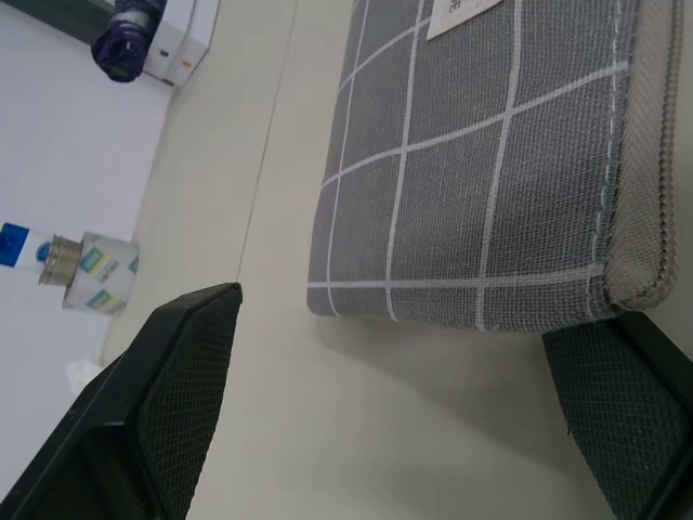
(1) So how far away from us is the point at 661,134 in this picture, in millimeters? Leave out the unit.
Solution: 67
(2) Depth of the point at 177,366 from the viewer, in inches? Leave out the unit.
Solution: 2.6
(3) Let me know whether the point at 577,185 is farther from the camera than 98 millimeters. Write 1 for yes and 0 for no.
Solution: 0
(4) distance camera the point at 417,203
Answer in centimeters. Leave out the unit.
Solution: 10.7
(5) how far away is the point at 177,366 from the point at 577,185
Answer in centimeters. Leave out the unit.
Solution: 7.1
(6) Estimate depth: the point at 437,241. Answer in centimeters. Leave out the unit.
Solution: 9.7
